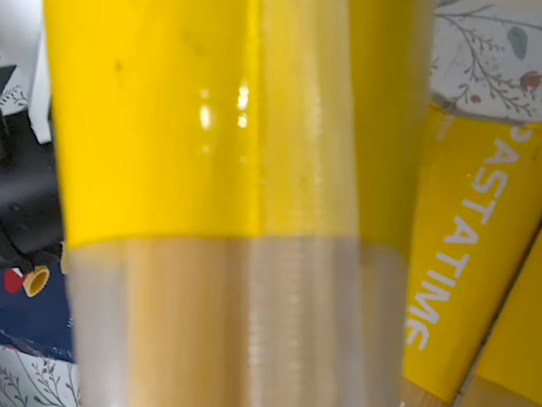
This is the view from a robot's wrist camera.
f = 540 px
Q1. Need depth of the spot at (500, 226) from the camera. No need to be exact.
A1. 28 cm

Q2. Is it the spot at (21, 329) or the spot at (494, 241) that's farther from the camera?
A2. the spot at (21, 329)

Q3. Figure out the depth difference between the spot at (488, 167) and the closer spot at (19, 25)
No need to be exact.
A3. 8 cm

